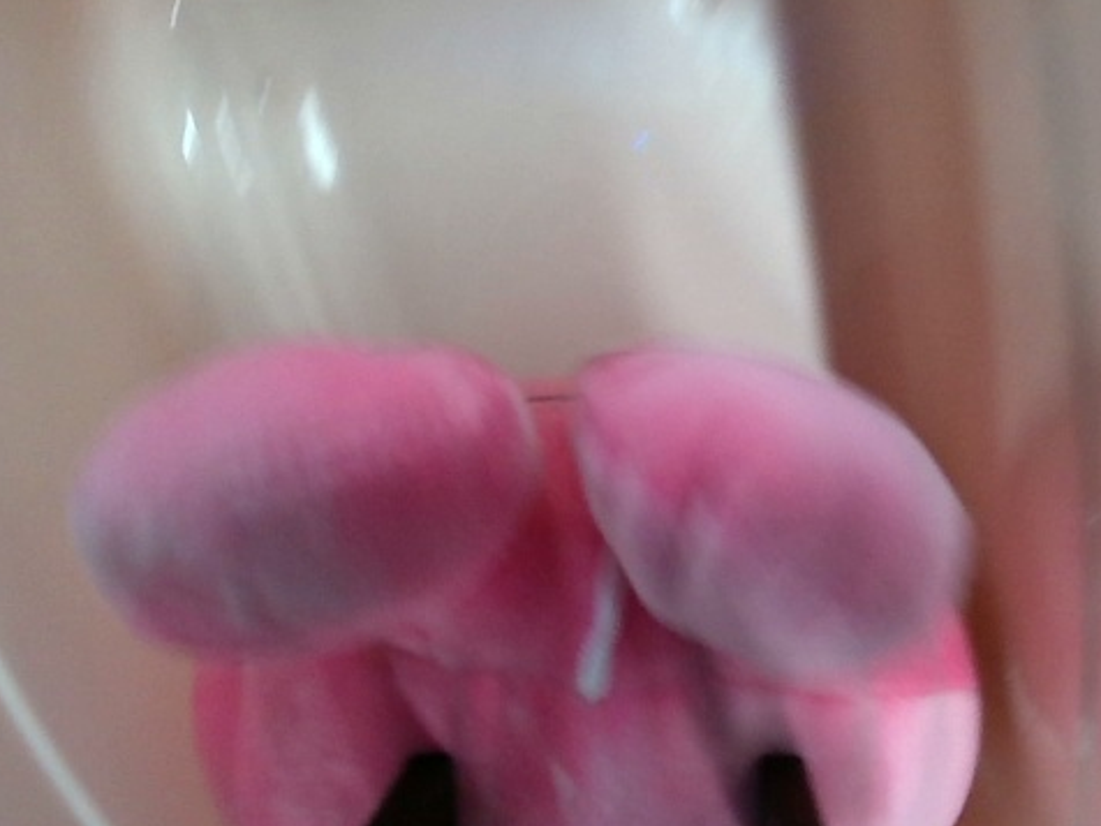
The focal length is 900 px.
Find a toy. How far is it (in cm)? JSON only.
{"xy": [734, 496], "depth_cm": 13.1}
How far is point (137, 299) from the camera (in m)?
0.24
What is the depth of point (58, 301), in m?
0.23
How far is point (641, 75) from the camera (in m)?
0.23
